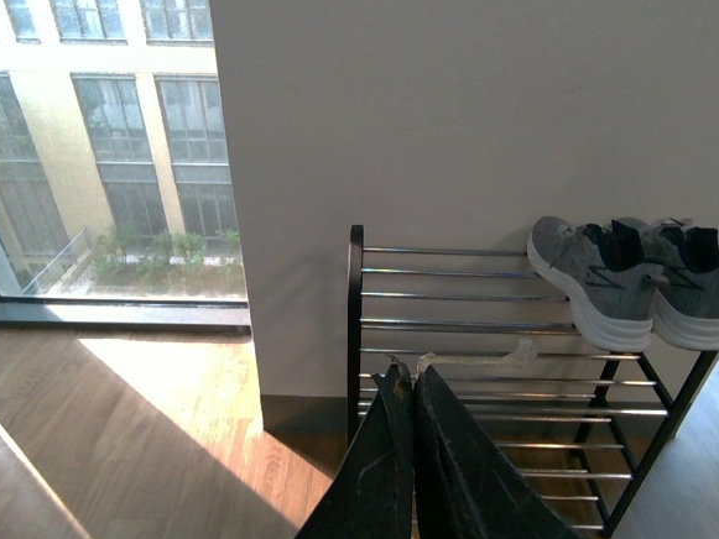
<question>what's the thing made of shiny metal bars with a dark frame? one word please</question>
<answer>rack</answer>
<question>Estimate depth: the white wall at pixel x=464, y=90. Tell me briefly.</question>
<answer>About 61.8 centimetres.</answer>
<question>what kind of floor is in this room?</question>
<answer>brown wood-look floor</answer>
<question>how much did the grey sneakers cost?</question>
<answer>can't tell from the photo</answer>
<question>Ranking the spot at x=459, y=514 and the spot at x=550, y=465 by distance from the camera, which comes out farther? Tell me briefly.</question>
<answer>Farther: the spot at x=550, y=465</answer>
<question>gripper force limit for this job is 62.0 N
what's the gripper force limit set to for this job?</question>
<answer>the gripper force limit is 62.0 N.</answer>
